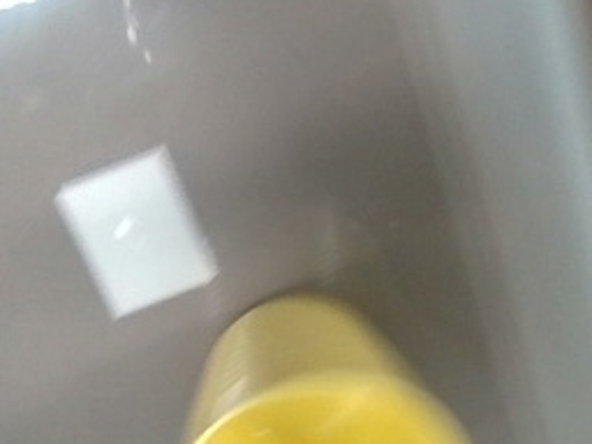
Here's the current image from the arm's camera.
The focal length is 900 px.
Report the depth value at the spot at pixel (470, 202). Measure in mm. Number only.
293

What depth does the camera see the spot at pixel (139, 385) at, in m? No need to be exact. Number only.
0.30

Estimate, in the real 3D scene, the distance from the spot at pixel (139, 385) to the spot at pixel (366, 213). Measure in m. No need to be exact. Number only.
0.10

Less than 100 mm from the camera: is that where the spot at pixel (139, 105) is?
No.

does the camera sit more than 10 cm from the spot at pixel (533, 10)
Yes.

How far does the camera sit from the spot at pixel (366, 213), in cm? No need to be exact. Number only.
29

